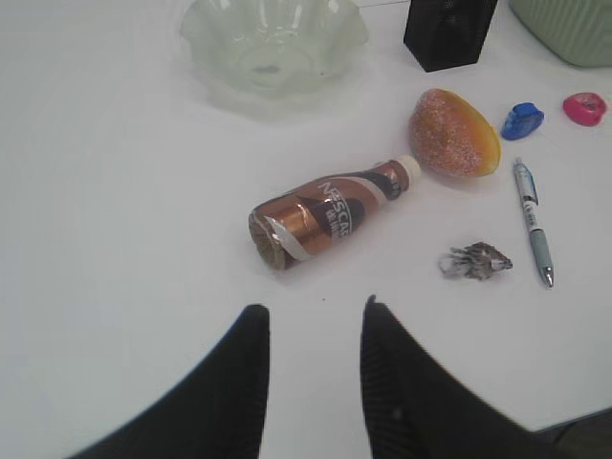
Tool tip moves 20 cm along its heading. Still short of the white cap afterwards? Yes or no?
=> yes
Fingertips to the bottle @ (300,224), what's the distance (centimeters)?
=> roughly 25.3 cm
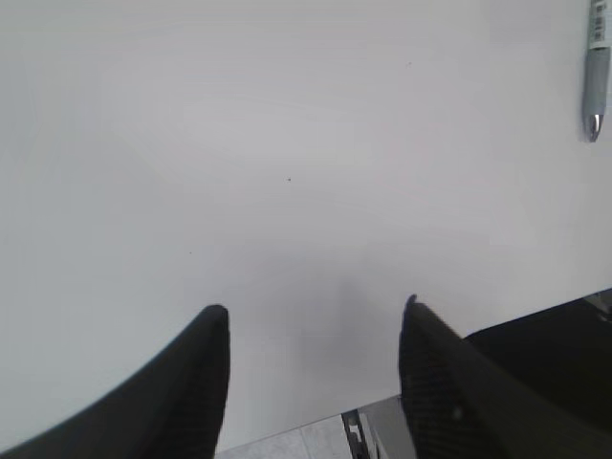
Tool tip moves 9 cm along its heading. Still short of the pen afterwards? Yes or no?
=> yes
